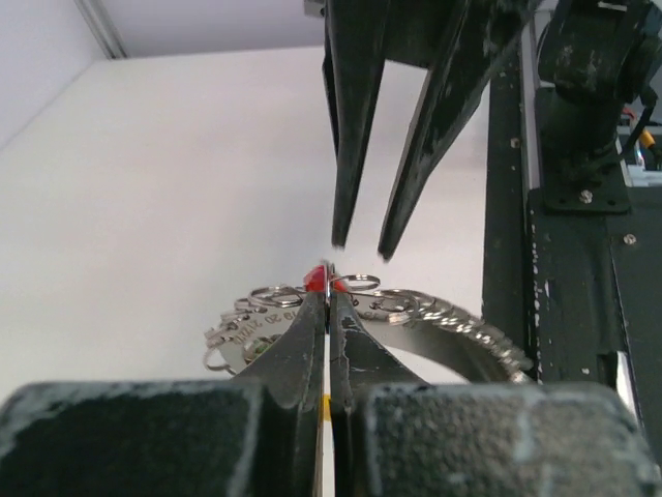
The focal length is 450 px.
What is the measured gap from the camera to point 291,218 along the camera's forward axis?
0.464m

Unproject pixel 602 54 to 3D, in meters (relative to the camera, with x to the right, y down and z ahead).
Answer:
(0.210, -0.150, 0.342)

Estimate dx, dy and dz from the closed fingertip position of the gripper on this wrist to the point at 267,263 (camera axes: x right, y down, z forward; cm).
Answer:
(-6.0, -0.4, 28.1)

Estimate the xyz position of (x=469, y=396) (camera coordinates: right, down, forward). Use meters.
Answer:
(0.010, 0.011, 0.033)

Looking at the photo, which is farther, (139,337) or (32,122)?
(32,122)

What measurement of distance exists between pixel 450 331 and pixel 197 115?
0.571 meters

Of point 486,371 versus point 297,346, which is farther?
point 486,371

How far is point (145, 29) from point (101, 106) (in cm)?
20.7

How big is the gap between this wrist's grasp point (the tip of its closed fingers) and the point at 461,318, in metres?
0.048

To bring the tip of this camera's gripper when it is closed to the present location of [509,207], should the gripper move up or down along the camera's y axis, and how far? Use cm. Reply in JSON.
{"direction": "up", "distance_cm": 5.8}

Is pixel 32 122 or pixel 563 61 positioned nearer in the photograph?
pixel 563 61

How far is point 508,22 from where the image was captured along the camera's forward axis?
4.62 inches

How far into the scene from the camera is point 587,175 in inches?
15.98

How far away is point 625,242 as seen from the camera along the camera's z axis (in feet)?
1.196

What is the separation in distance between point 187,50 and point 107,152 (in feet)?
1.051

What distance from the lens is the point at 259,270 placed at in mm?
427

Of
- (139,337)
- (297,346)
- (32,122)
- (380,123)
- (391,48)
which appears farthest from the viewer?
(32,122)

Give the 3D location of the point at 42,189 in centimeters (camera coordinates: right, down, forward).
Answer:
(-37.6, -7.6, 58.1)

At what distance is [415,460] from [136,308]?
439mm

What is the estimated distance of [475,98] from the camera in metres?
0.131

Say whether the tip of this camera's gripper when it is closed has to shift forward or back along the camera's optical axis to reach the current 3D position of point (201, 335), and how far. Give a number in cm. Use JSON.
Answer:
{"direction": "forward", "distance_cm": 24.0}

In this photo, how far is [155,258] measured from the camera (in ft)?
1.518

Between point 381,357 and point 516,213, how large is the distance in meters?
0.384

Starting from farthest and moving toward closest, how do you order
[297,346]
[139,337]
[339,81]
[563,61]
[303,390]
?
[139,337] > [563,61] > [339,81] > [297,346] > [303,390]

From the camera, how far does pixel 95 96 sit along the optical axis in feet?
2.402

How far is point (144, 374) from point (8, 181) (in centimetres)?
41.7

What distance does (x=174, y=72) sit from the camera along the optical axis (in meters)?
0.734
